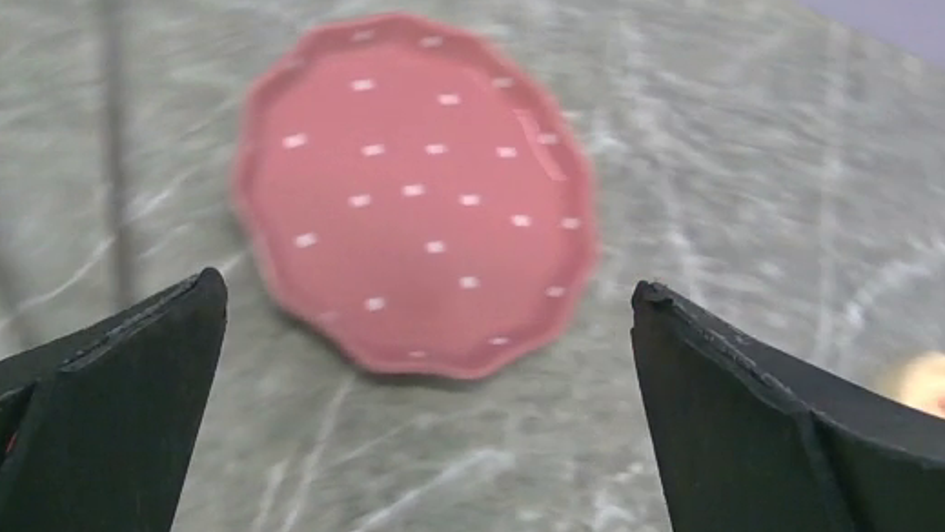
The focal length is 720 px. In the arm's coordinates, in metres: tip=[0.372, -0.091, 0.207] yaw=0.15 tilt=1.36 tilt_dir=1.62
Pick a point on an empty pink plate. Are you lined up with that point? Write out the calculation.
Empty pink plate: at (416, 192)
Where the gripper would land if it went straight down: (250, 425)
Error right in the picture ≈ 0.065 m
Error up in the picture ≈ 0.121 m
Picture right, in the arm's axes = (cos(yaw), sin(yaw)) = (cos(0.15), sin(0.15)) = (0.989, 0.149)
Picture up, in the arm's axes = (-sin(yaw), cos(yaw)) = (-0.149, 0.989)
Move = error right · picture right + error up · picture up = 0.065 · (0.989, 0.149) + 0.121 · (-0.149, 0.989) = (0.046, 0.129) m
Goal = tip + move = (0.372, -0.091) + (0.046, 0.129) = (0.418, 0.038) m
Distance to move = √(0.046² + 0.129²) = 0.137 m
Lined up (within 0.02 m)? 0.137 ≥ 0.02, so no
